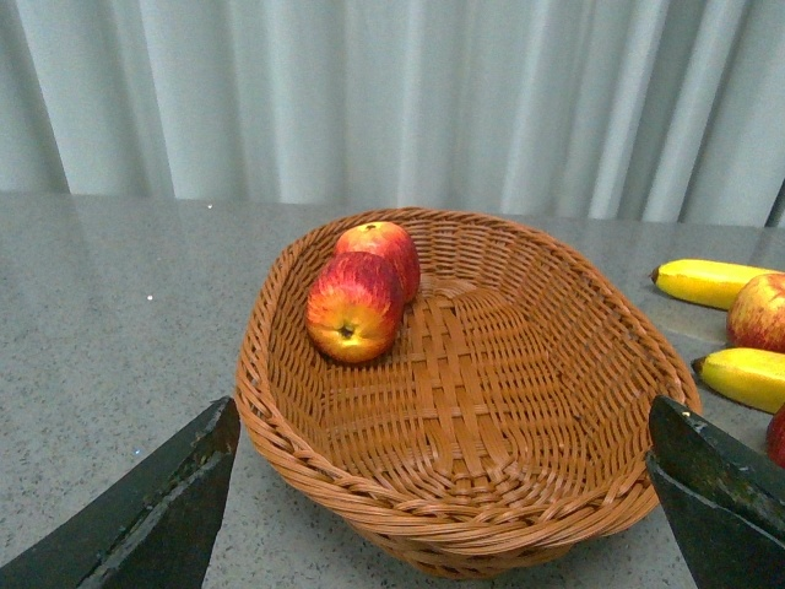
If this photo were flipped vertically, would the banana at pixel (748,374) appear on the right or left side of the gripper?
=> Right.
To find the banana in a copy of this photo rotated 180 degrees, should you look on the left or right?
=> Left.
